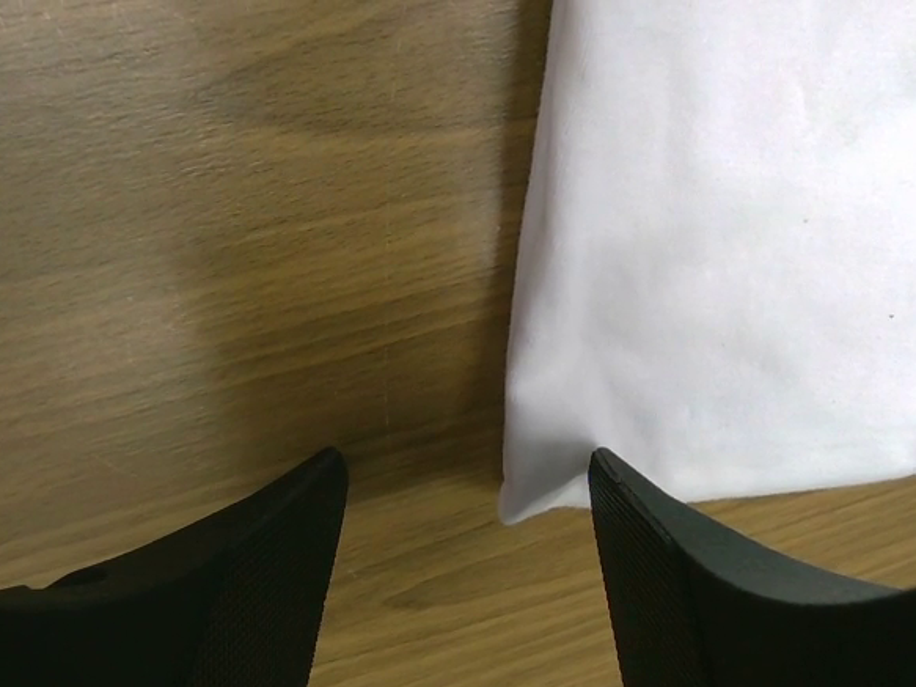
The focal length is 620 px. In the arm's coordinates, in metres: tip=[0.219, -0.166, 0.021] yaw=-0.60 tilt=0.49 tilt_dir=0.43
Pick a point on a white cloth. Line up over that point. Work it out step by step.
White cloth: pixel (753, 294)
Going straight down, the gripper lands at: (453, 439)
Gap right in the picture ≈ 0.076 m
Gap up in the picture ≈ 0.035 m
Picture right, in the arm's axes = (cos(yaw), sin(yaw)) = (cos(-0.60), sin(-0.60)) = (0.825, -0.565)
Picture up, in the arm's axes = (-sin(yaw), cos(yaw)) = (0.565, 0.825)
Move = gap right · picture right + gap up · picture up = 0.076 · (0.825, -0.565) + 0.035 · (0.565, 0.825) = (0.082, -0.014) m
Target = tip + move = (0.219, -0.166) + (0.082, -0.014) = (0.301, -0.180) m
Distance to move = √(0.082² + (-0.014)²) = 0.083 m
Lined up before moving (within 0.02 m)? 0.083 ≥ 0.02, so no
